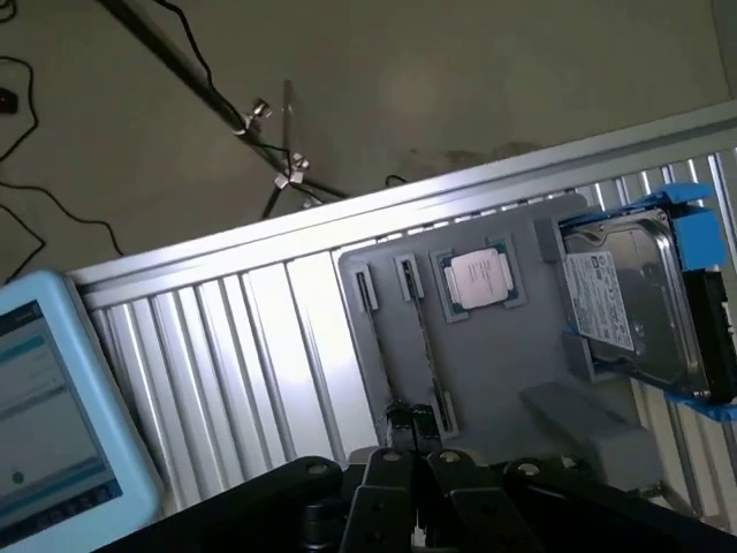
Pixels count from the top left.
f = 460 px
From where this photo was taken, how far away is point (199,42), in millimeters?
1238 mm

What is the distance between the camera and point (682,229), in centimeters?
21.0 cm

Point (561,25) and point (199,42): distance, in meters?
0.992 m

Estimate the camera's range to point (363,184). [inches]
48.2 in

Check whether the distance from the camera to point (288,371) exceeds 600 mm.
no

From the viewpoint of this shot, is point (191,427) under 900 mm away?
yes

